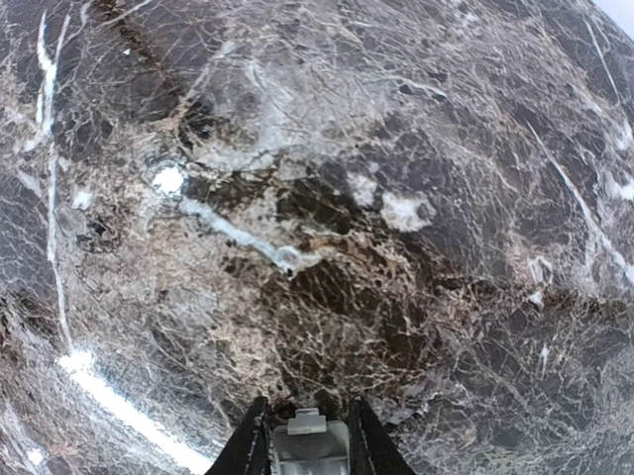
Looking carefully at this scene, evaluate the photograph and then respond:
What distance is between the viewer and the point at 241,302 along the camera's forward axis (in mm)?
99

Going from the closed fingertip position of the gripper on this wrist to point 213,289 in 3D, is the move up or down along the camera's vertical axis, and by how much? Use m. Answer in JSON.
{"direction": "up", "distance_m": 0.037}

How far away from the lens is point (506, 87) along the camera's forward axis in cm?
10.2

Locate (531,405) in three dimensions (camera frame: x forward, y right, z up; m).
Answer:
(0.095, 0.081, -0.061)

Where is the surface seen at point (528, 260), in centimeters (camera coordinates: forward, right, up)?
(9.8, 7.5, -0.8)

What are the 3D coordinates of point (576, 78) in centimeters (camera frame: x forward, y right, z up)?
(10.3, 11.5, 6.9)

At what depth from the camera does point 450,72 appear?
0.10m

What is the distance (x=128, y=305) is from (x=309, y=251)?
62 mm

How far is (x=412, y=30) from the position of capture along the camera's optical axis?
0.10 meters

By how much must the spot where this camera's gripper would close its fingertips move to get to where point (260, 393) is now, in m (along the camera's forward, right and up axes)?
(0.003, -0.015, 0.004)

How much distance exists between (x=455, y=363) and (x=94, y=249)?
0.12 meters

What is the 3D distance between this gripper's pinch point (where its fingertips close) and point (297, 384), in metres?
0.009

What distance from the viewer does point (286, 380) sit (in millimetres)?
97

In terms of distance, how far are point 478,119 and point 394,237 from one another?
52 mm

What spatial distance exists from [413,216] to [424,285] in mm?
21

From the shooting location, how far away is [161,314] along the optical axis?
9.9cm

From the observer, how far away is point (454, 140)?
0.332 feet

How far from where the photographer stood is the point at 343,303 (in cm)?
9.8

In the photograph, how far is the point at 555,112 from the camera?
0.10 metres

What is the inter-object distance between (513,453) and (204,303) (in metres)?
0.12

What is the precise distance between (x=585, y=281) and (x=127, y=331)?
0.540 feet

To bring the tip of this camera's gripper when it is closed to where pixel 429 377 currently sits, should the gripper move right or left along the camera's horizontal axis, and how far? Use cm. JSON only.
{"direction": "right", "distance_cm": 3.8}
